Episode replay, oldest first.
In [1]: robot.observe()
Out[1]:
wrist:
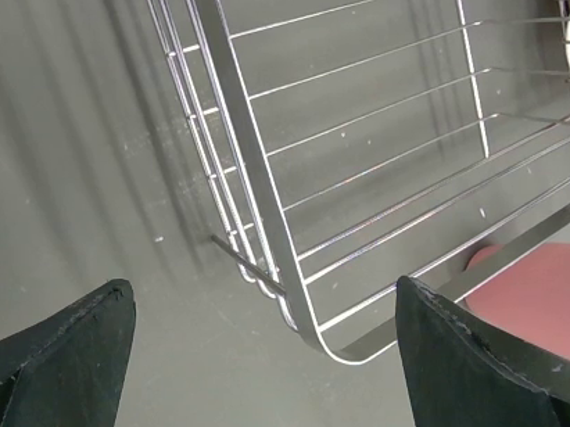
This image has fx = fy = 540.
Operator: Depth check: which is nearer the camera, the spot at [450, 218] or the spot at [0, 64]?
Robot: spot at [0, 64]
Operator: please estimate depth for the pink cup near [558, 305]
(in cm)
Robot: 32.7
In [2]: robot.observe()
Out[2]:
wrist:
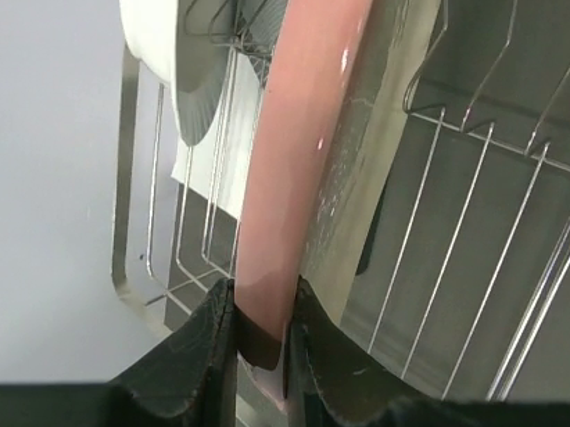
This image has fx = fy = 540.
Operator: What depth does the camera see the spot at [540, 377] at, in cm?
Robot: 32.8
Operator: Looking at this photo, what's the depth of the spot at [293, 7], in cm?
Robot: 9.0
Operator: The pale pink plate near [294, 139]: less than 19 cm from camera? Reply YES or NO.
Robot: YES
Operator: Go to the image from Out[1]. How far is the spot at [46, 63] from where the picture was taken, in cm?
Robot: 23.7
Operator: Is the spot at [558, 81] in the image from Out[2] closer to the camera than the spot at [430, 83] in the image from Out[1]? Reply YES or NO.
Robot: YES
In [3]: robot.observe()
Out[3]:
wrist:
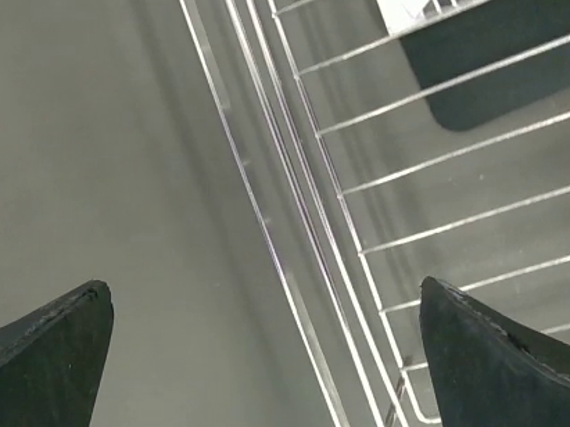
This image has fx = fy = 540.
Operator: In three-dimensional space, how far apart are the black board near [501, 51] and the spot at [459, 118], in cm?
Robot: 3.5
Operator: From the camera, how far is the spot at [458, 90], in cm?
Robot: 26.4
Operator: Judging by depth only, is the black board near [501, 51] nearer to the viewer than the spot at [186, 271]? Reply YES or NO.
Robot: YES
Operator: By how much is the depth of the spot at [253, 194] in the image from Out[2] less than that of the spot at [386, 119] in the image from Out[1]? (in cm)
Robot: 24.9
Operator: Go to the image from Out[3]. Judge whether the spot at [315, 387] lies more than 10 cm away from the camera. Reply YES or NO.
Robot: YES
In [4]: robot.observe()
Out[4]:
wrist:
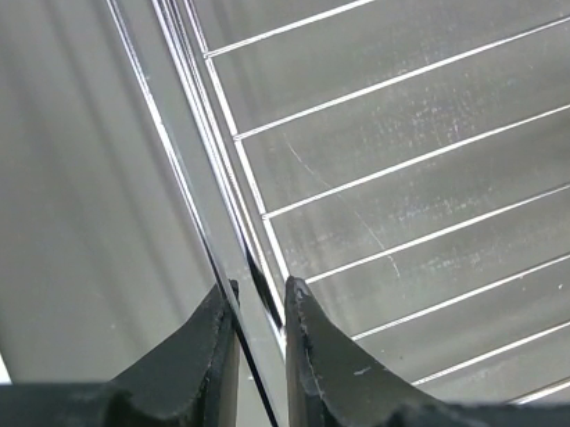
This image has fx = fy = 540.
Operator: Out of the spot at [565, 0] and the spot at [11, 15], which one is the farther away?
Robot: spot at [565, 0]
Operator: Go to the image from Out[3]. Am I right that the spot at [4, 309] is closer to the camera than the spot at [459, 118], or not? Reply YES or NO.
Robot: NO
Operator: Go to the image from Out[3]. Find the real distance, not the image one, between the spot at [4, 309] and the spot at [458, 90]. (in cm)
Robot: 29.0
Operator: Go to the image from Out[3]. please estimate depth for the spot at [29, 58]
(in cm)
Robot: 30.3
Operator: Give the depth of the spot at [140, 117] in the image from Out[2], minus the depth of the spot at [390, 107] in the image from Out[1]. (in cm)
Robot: 14.6
